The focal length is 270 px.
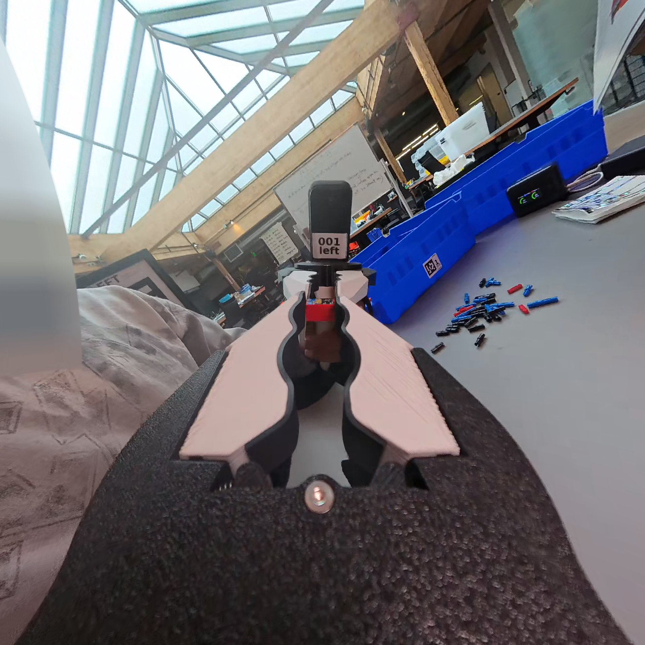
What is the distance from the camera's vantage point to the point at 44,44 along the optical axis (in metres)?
3.842

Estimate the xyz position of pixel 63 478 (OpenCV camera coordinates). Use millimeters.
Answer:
(-176, 106, 184)

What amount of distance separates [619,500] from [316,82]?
6225 millimetres

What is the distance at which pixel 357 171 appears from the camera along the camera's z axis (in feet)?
7.729

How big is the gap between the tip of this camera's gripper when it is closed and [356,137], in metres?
2.648

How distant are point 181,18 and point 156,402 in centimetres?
754.0

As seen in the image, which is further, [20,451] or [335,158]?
[335,158]

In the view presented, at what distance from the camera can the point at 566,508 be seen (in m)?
0.132

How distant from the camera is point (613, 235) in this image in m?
0.291

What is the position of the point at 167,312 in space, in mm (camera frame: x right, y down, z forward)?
(-229, -15, 401)

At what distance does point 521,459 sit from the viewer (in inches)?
2.44

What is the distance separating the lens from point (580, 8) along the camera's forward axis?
3498 mm

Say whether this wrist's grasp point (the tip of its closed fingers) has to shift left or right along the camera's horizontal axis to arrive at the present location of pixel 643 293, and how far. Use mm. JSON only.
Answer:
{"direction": "right", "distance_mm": 248}

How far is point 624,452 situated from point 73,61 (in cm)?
712.3

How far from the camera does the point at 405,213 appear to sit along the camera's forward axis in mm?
4289

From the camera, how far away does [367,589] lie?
0.041 meters

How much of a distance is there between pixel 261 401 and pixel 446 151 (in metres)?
5.043

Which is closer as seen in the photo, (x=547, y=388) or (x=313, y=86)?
(x=547, y=388)

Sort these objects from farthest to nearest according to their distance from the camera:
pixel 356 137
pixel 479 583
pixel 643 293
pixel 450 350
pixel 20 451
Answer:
pixel 356 137 > pixel 450 350 > pixel 643 293 > pixel 20 451 > pixel 479 583

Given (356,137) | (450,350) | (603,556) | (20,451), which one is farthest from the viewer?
(356,137)

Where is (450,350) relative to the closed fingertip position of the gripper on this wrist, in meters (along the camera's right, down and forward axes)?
(0.139, 0.045, 0.141)

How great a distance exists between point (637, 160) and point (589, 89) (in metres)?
5.996

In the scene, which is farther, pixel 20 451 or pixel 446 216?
pixel 446 216

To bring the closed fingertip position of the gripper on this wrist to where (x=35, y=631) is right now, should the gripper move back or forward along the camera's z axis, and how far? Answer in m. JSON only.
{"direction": "back", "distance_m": 0.113}

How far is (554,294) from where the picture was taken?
26.9 centimetres

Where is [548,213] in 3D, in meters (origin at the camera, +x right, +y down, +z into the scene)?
(0.371, -0.179, 0.444)

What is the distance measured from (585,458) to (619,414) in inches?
1.38
